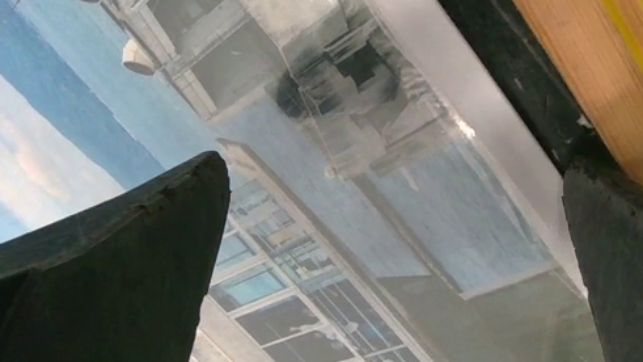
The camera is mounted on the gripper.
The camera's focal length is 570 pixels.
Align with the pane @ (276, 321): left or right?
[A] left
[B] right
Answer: A
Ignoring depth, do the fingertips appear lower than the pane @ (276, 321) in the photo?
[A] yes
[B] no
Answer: B
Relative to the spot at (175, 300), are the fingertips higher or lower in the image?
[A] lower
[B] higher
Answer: B
